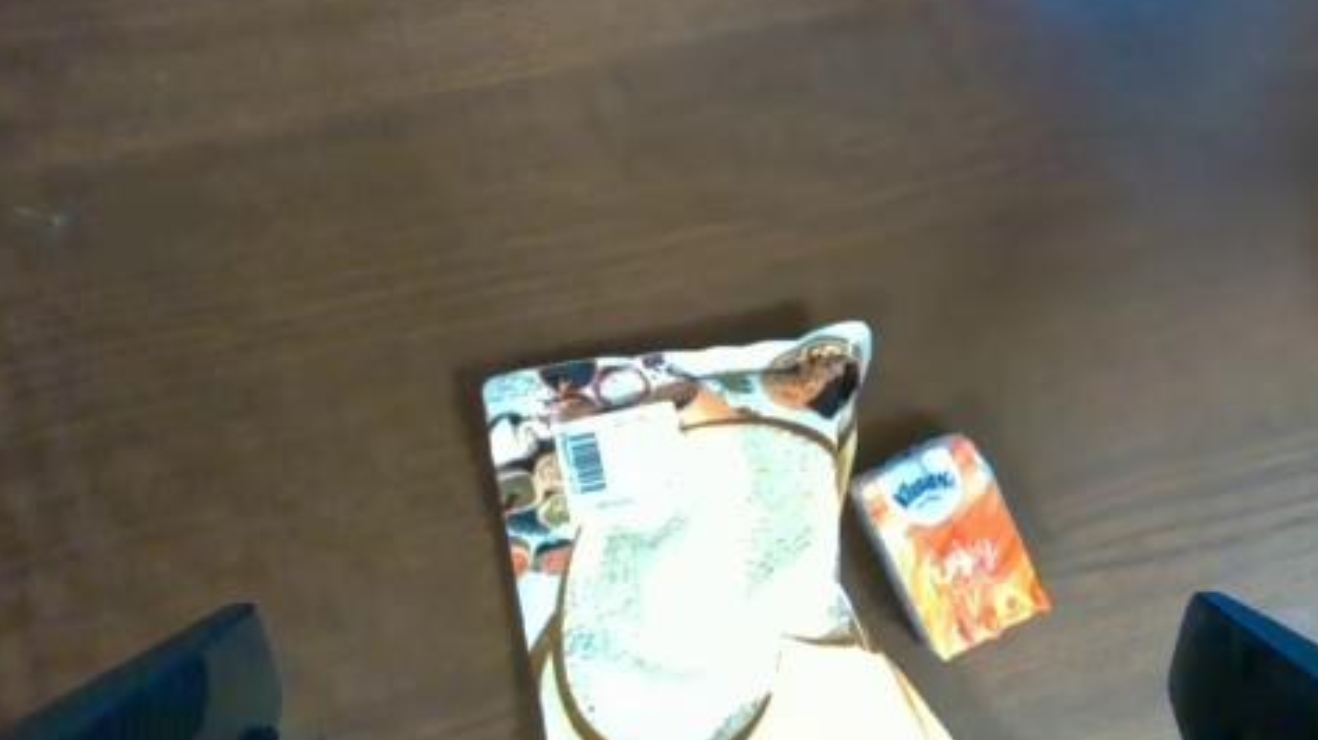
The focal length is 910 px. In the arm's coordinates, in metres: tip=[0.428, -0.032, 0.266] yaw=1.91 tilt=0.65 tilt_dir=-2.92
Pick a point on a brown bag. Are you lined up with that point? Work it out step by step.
Brown bag: at (688, 593)
Spot straight below the gripper: (666, 544)
Offset right in the image ≈ 0.008 m
Offset up in the image ≈ -0.019 m
Image right, in the arm's axes = (cos(yaw), sin(yaw)) = (cos(1.91), sin(1.91)) = (-0.333, 0.943)
Image up, in the arm's axes = (-sin(yaw), cos(yaw)) = (-0.943, -0.333)
Move = offset right × image right + offset up × image up = 0.008 × (-0.333, 0.943) + (-0.019) × (-0.943, -0.333) = (0.015, 0.014) m
Goal = tip + move = (0.428, -0.032) + (0.015, 0.014) = (0.443, -0.018) m
Distance to move = √(0.015² + 0.014²) = 0.021 m
Lined up (within 0.02 m)? 0.021 ≥ 0.02, so no
